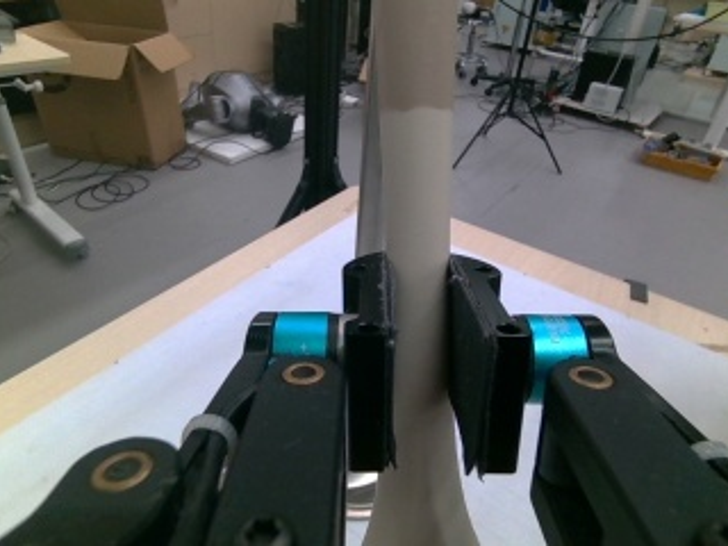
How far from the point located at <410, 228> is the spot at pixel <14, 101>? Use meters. Estimated: 2.64 metres.
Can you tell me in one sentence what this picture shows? A black two-jawed gripper with blue metal parts holds a pale, upright, handle-like object above a white-covered table in a cluttered workspace.
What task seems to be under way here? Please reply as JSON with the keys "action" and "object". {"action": "gripping", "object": "pale upright handle-like object"}
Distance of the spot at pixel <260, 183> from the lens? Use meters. It's roughly 2.15 metres from the lens.
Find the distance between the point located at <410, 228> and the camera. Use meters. Depth: 0.09 metres.
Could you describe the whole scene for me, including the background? In the foreground, two black gripper jaws close around a tall pale object that flares out toward the bottom, over a white surface with a wooden border. Behind the table is a grey floor with an open cardboard box, loose cables, a black tripod and various pieces of equipment.
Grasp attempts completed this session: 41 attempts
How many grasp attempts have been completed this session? 41 attempts
